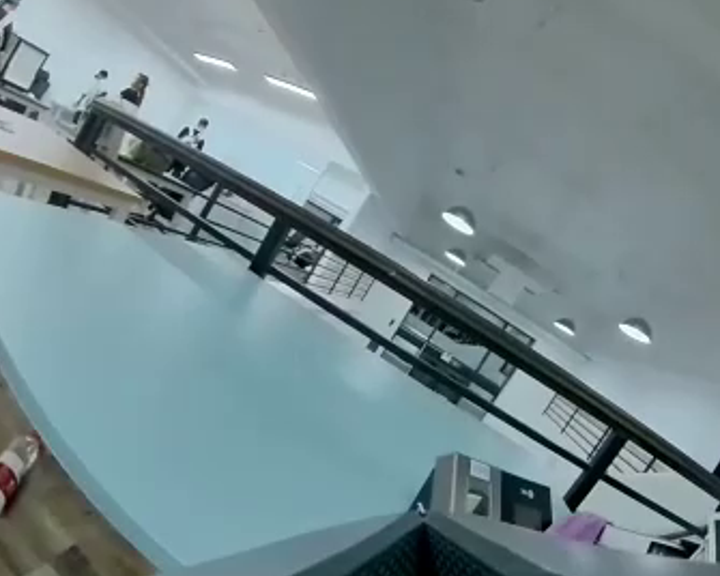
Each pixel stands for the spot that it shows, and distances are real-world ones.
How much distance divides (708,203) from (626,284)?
7.225 ft

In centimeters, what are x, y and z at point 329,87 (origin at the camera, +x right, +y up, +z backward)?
(-34.5, 195.7, -305.2)

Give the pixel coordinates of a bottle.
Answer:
[3, 476]

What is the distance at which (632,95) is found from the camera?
207.1cm

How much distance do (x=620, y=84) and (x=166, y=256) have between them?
134.56 inches

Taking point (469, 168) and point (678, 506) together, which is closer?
point (678, 506)

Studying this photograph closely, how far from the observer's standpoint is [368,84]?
10.746ft

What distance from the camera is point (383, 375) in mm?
803

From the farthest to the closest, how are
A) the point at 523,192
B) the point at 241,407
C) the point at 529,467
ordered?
the point at 523,192 > the point at 529,467 > the point at 241,407

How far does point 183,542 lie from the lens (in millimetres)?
162

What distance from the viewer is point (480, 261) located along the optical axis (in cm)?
698.8

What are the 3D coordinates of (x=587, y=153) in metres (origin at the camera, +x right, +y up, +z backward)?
(2.397, 1.590, -2.969)

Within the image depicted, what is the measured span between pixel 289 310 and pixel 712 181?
369.6 cm

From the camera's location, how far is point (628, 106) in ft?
7.172

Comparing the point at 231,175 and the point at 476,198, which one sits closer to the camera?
the point at 231,175

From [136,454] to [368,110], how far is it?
4.051 m

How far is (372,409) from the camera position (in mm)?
562

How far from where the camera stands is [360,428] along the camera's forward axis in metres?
0.463
